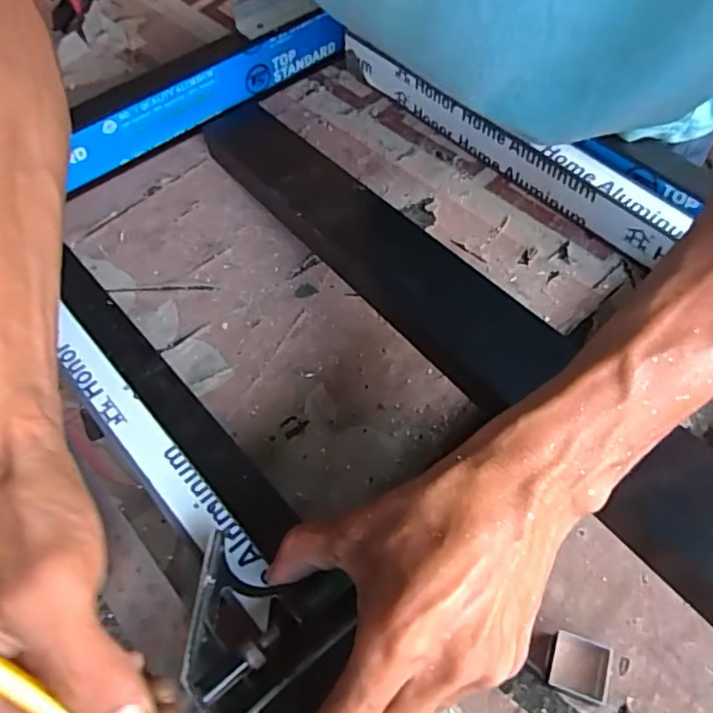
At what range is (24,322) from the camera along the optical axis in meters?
0.244

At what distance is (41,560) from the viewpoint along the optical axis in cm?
18.2

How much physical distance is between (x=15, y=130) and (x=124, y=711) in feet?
0.773

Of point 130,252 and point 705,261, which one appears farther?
point 130,252

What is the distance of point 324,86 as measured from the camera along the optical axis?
0.540 meters

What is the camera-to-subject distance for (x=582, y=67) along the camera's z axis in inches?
10.53

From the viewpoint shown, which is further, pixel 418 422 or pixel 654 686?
pixel 418 422

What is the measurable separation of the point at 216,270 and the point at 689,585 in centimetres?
33.5

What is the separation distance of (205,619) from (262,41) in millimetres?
438

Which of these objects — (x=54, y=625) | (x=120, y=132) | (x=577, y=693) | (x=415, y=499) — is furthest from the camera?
(x=120, y=132)

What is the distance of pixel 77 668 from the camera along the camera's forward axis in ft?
0.594

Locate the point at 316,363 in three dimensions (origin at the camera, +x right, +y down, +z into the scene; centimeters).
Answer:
(-2.5, 0.5, 38.8)

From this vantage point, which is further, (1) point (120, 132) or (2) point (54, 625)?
(1) point (120, 132)

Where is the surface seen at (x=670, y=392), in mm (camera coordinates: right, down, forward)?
(119, 14, 231)

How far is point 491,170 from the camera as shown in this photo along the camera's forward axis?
1.564 ft

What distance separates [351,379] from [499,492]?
173 millimetres

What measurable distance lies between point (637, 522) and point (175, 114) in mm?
435

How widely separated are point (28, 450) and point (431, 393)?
0.228m

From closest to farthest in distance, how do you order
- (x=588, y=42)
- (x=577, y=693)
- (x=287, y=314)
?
(x=588, y=42) → (x=577, y=693) → (x=287, y=314)

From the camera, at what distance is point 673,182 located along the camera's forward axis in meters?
0.409

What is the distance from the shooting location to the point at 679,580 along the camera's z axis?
0.240m

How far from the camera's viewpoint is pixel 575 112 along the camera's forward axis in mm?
295

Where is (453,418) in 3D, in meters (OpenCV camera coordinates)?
(0.058, 0.038, 0.364)
